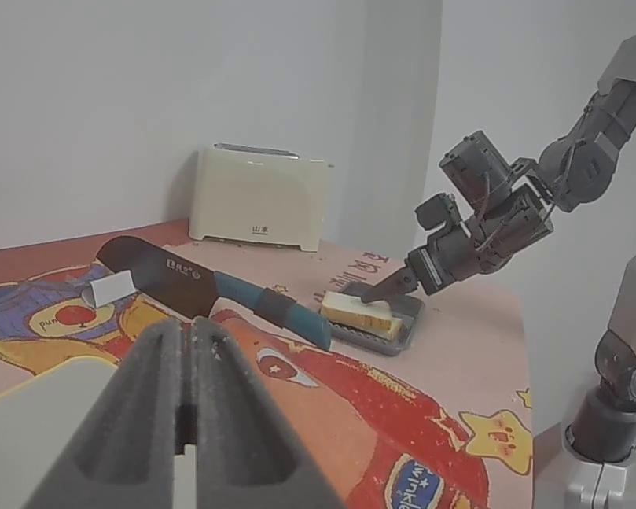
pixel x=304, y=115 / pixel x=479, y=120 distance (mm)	564
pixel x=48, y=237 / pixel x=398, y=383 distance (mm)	474
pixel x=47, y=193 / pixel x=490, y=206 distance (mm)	544
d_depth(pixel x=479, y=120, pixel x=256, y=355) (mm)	889
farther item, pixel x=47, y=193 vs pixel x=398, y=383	pixel x=47, y=193
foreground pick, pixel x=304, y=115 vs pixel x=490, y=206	pixel x=490, y=206
